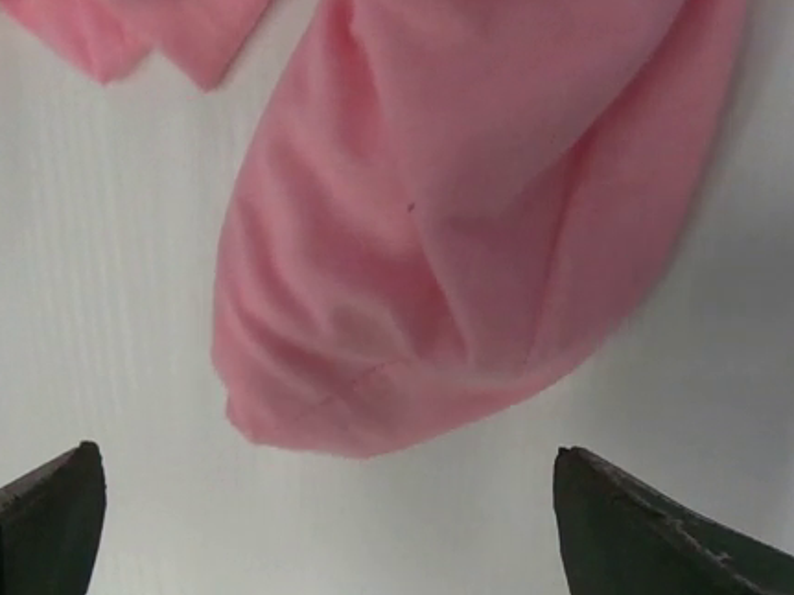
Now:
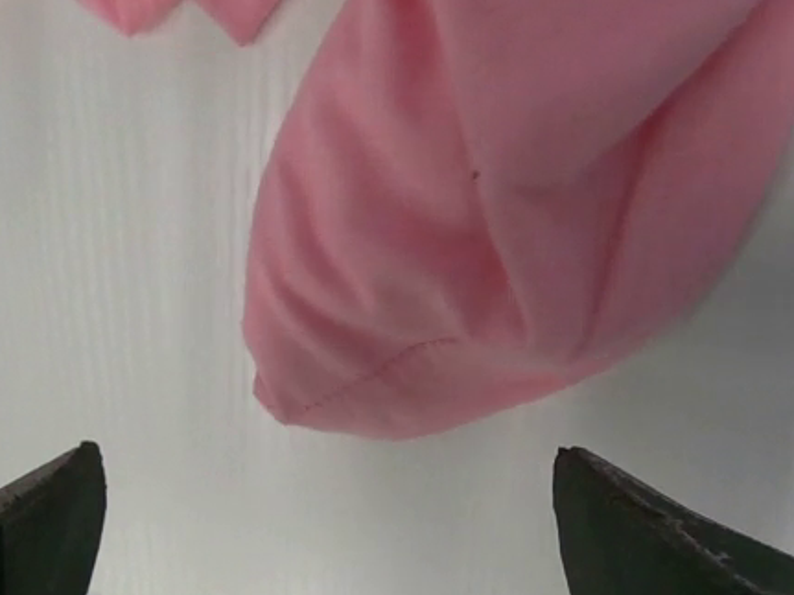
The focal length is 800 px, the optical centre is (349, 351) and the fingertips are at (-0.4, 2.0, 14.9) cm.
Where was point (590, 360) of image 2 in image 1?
[535, 374]
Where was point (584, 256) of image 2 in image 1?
[522, 280]
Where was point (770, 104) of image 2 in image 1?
[685, 134]
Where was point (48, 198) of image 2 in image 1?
[34, 236]
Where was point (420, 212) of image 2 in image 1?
[368, 243]
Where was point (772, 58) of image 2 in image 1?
[682, 92]
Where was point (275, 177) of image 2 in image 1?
[236, 214]
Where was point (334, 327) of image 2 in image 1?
[298, 353]
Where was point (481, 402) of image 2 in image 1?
[444, 417]
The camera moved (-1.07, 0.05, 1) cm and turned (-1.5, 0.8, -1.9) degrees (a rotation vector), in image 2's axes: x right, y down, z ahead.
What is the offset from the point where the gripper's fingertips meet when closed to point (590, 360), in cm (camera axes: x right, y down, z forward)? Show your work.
Match in image 1: (535, 374)
Lens distortion: small
With the camera's turn undone = (535, 374) rotated by (1.5, -0.8, 1.9) degrees = (523, 359)
Shift in x = 523 − 590 = -67 px
Pixels from centre = 523 − 349 = 174 px
Depth = (focal length × move right − pixels from centre × move ahead) / shift = (800 × (-1.07) − 174 × 1) / (-67) = (-856 − 174) / (-67) = -1030 / (-67) = 15.4 cm
Right of the camera = (x − centre x) × depth / focal length = (590 − 349) × 15.4 / 800 = 4.6 cm
Down from the camera = (y − centre y) × depth / focal length = (360 − 351) × 15.4 / 800 = 0.2 cm
From the fingertips = (right, down, depth) − fingertips = (4.6, 0.2, 15.4) − (-0.4, 2.0, 14.9) = (5.0, -1.8, 0.5) cm
Is that point where the fingertips would close? no
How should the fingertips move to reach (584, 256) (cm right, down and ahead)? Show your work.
Match in image 1: (522, 280)
Lens distortion: small
With the camera's turn undone = (522, 280) rotated by (1.5, -0.8, 1.9) degrees = (513, 265)
Shift in x = 513 − 584 = -71 px
Pixels from centre = 513 − 349 = 164 px
Depth = (focal length × move right − pixels from centre × move ahead) / shift = (800 × (-1.07) − 164 × 1) / (-71) = (-856 − 164) / (-71) = -1020 / (-71) = 14.4 cm
Right of the camera = (x − centre x) × depth / focal length = (584 − 349) × 14.4 / 800 = 4.2 cm
Down from the camera = (y − centre y) × depth / focal length = (256 − 351) × 14.4 / 800 = -1.7 cm
From the fingertips = (right, down, depth) − fingertips = (4.2, -1.7, 14.4) − (-0.4, 2.0, 14.9) = (4.6, -3.7, -0.5) cm
Is that point where the fingertips would close? no
